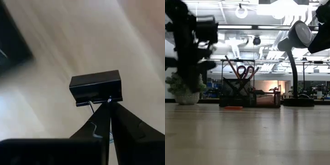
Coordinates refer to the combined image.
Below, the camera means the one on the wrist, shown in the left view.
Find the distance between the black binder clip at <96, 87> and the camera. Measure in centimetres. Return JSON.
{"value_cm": 9.8}
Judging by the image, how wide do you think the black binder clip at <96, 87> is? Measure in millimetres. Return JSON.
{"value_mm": 21}
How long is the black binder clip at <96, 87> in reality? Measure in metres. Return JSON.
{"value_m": 0.034}
